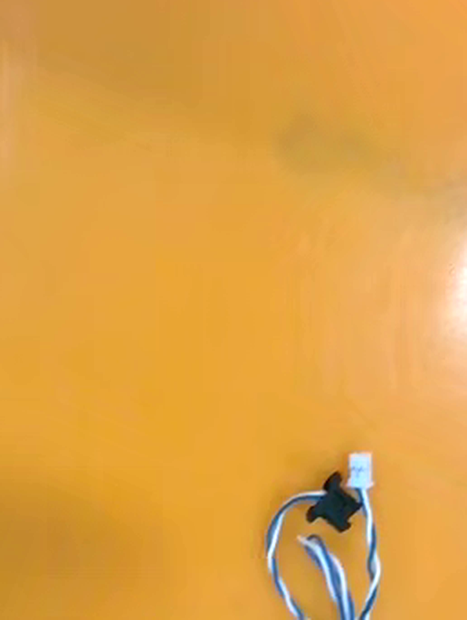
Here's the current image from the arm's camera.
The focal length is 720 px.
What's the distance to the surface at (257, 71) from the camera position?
~172 mm
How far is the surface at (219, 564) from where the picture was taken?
~176 mm
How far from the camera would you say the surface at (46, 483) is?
~173 mm
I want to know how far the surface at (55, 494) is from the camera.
~173 mm
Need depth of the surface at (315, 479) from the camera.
~176 mm
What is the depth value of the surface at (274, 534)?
~175 mm
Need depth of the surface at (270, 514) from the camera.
~176 mm
